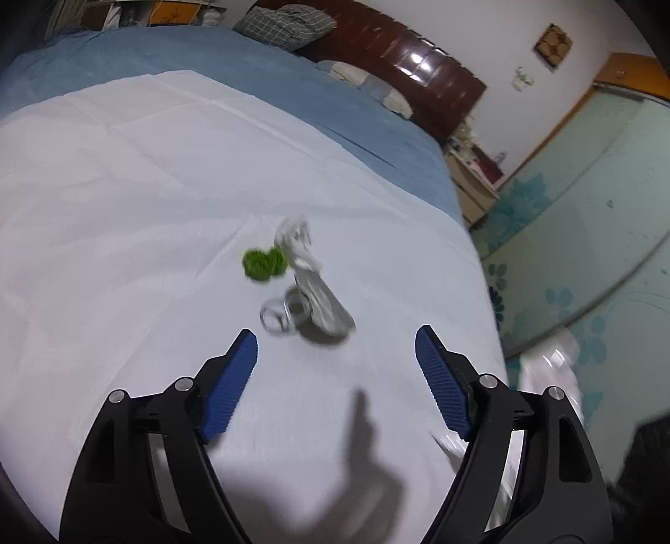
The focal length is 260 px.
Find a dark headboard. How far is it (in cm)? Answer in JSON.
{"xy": [419, 63], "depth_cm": 137.9}
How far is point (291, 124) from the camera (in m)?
0.439
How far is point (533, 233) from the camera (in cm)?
117.0
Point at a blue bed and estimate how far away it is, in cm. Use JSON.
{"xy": [293, 84], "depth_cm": 69.9}
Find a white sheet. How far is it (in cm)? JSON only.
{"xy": [126, 201], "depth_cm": 15.6}
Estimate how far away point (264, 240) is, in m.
0.207
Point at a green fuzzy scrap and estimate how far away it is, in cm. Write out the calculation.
Pixel: (264, 262)
Endpoints: (264, 249), (267, 282)
Apparent size = sqrt((267 - 264)^2 + (282 - 249)^2) = 33 px
Actual size ≈ 2.5 cm
Depth = focal length * actual size / apparent size = 260 * 2.5 / 33 = 19.7 cm
